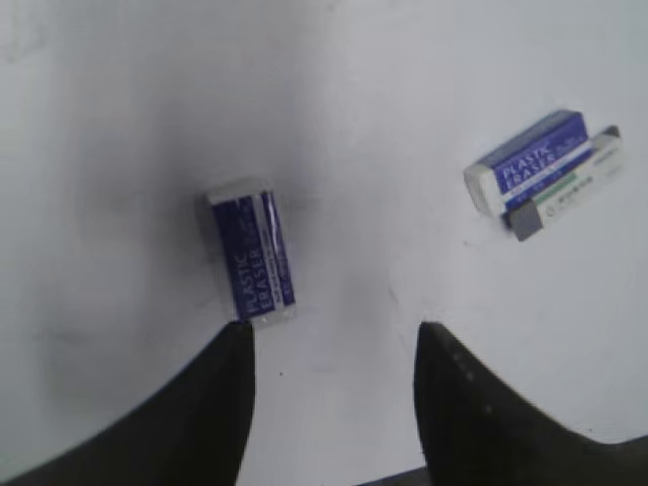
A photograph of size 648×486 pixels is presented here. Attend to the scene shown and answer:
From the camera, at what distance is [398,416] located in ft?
0.726

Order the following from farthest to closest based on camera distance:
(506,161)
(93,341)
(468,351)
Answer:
(506,161) → (93,341) → (468,351)

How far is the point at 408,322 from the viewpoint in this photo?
8.11 inches

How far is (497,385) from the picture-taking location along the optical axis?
8.9cm

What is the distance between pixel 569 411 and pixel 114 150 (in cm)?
25.1

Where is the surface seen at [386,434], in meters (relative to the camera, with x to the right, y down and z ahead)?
(0.028, 0.093, 0.223)

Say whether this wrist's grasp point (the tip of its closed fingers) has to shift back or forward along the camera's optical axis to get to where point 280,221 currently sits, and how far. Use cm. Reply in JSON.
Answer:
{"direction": "forward", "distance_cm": 5.2}

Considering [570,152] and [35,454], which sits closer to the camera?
[35,454]

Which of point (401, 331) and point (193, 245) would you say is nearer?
point (193, 245)

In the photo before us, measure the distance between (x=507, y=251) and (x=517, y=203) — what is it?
0.093ft

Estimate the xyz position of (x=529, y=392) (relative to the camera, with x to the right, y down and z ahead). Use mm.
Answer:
(100, 82, 246)

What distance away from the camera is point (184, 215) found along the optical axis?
6.30 inches

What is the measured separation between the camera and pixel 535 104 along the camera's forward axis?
0.631 ft

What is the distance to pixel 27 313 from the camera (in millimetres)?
153

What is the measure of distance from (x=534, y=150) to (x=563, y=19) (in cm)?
4.9

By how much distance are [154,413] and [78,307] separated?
0.094m

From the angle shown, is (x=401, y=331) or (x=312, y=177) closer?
(x=312, y=177)

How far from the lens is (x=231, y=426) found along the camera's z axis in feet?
0.318

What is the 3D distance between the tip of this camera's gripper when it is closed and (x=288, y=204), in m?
0.068

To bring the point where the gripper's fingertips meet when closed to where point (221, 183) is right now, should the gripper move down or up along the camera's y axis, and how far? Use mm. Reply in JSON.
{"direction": "up", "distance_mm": 49}

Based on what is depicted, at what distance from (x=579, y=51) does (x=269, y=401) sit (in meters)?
0.180

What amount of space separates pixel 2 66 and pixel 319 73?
0.288 feet

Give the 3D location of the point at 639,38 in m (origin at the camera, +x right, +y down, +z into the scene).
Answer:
(0.126, -0.074, 0.200)

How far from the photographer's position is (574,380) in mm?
255

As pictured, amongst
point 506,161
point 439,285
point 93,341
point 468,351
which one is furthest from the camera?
point 439,285

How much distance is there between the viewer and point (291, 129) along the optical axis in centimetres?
16.3

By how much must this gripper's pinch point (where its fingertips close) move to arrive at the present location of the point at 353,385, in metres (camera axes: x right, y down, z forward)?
(0.010, 0.031, 0.087)
